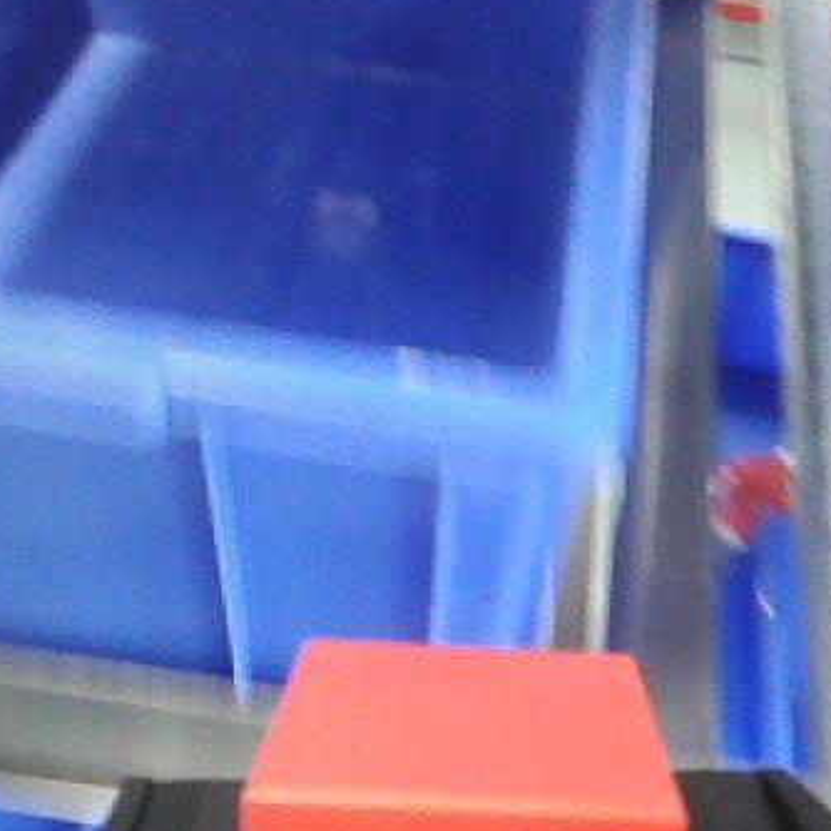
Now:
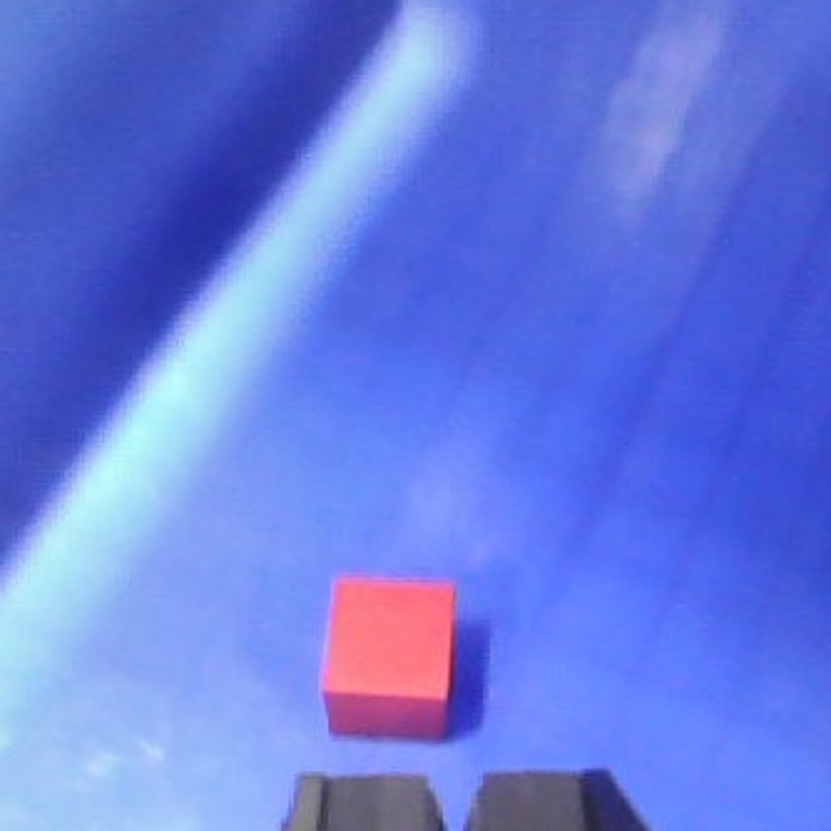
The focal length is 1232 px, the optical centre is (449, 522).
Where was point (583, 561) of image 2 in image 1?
[286, 296]
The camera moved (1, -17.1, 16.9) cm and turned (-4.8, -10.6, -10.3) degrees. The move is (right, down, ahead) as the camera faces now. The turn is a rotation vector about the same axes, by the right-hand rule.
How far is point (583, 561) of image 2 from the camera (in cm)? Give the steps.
Same point in image 1: (286, 296)
Lens distortion: small
Corrected for the turn = (286, 296) rotated by (4.8, 10.6, 10.3) degrees = (566, 183)
Parallax in y = 183 - 561 = -378 px
Pixels from centre = 183 - 522 = -339 px
Depth = (focal length * move down - pixels from centre * move ahead) / parallax = (1232 * (-17.1) - (-339) * 16.9) / (-378) = (-21067.2 - (-5729.1)) / (-378) = -15338.1 / (-378) = 40.6 cm
